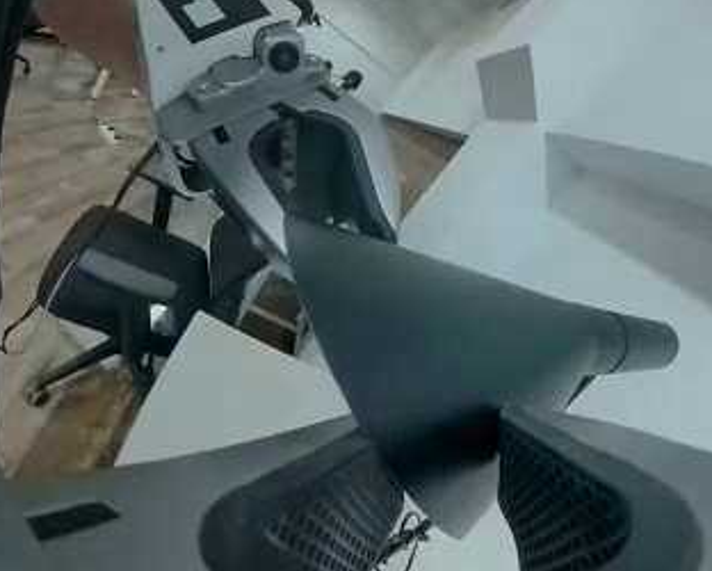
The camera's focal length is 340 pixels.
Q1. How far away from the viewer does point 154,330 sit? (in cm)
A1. about 90.8 cm

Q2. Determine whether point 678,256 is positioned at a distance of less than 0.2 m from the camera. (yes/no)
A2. no

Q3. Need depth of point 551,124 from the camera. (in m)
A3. about 0.733 m

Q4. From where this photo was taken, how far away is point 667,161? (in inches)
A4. about 15.4 in

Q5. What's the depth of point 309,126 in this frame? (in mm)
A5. about 197 mm

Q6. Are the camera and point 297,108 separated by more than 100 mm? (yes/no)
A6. yes

